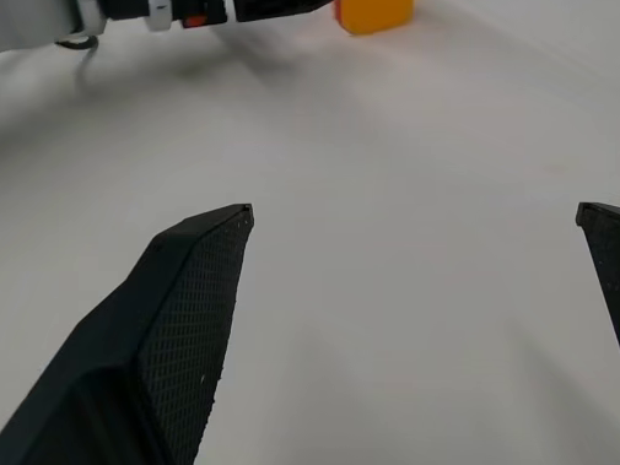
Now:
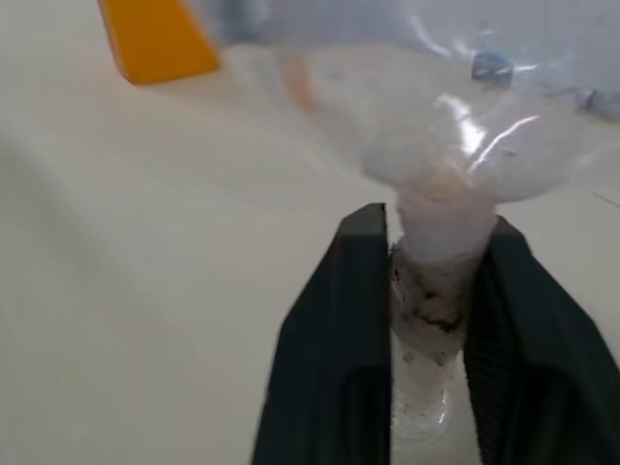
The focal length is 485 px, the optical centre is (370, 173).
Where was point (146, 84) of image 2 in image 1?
[362, 34]
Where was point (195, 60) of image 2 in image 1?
[392, 21]
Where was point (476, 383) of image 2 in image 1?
on the gripper
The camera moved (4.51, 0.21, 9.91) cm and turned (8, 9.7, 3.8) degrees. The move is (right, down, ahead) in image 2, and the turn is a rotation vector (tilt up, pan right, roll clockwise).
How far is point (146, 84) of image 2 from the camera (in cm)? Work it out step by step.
In image 1: (362, 34)
Lens distortion: small
With the camera's turn undone = (362, 34) rotated by (-8, -9.7, -3.8) degrees = (273, 107)
Disparity in x = 273 - 146 = 127 px
Pixels from centre = 273 - 370 = -97 px
Depth = (focal length × move right - pixels from centre × move ahead) / disparity = (485 × 4.51 - (-97) × 9.91) / 127 = (2187.35 - (-961.27)) / 127 = 3148.62 / 127 = 24.8 cm
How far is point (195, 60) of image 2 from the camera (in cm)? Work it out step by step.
In image 1: (392, 21)
Lens distortion: small
With the camera's turn undone = (392, 21) rotated by (-8, -9.7, -3.8) degrees = (302, 93)
Disparity in x = 302 - 195 = 107 px
Pixels from centre = 302 - 370 = -68 px
Depth = (focal length × move right - pixels from centre × move ahead) / disparity = (485 × 4.51 - (-68) × 9.91) / 107 = (2187.35 - (-673.88)) / 107 = 2861.23 / 107 = 26.7 cm
